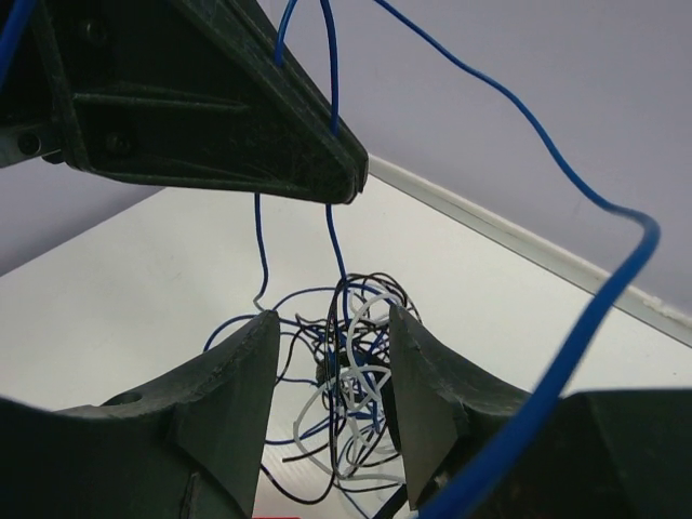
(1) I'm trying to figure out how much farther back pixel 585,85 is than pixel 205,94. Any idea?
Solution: 26.1cm
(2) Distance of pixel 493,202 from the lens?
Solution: 53.9cm
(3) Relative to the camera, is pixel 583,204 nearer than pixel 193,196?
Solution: Yes
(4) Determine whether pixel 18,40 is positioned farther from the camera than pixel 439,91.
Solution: No
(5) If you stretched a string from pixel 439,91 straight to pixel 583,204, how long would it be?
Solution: 20.7cm
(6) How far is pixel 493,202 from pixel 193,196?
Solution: 42.1cm
